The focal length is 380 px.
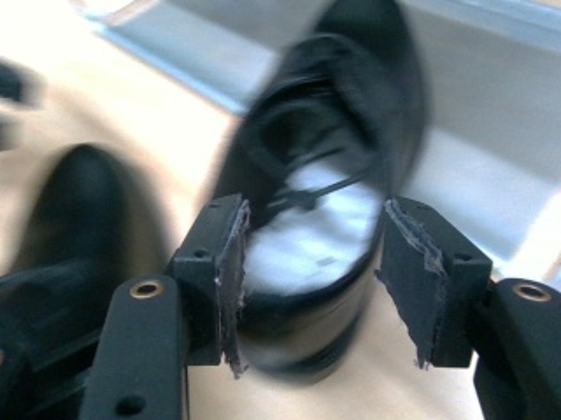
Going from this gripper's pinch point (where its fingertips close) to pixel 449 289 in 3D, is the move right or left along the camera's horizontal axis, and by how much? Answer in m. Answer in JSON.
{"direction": "right", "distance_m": 0.024}

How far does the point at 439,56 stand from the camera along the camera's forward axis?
1.063 feet

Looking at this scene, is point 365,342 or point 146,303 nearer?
point 146,303

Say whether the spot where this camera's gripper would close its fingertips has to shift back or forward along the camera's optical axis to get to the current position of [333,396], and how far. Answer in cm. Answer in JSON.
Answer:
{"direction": "forward", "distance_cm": 8.2}

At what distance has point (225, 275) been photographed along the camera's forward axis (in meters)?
0.077

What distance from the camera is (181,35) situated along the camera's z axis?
375 mm

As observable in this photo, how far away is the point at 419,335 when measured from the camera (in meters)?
0.083

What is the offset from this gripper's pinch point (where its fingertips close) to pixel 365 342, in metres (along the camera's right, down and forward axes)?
(0.039, 0.066, 0.095)

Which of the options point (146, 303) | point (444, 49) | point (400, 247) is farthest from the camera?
point (444, 49)

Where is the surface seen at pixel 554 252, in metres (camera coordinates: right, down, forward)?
(0.162, 0.025, 0.225)

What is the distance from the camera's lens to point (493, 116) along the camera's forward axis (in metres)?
0.283

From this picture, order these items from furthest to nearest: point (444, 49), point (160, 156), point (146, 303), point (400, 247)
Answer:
point (444, 49) > point (160, 156) > point (400, 247) > point (146, 303)

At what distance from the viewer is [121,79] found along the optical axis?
13.68 inches

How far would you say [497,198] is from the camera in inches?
9.66

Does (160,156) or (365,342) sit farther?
(160,156)

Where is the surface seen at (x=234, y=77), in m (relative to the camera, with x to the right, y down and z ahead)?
(-0.040, -0.116, 0.331)

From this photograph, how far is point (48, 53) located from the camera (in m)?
0.382

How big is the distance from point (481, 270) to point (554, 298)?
1.2 centimetres

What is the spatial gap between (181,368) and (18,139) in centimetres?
34.6

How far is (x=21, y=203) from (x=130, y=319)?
277 millimetres

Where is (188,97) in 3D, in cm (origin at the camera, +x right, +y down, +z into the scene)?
(-7.9, -9.7, 32.6)

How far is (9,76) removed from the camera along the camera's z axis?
8.18 inches

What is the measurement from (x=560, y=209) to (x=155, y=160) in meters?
0.280

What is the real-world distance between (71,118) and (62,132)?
0.017 meters

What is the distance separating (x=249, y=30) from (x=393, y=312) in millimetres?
294

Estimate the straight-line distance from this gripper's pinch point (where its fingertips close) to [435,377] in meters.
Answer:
0.136

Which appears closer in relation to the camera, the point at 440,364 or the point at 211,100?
the point at 440,364
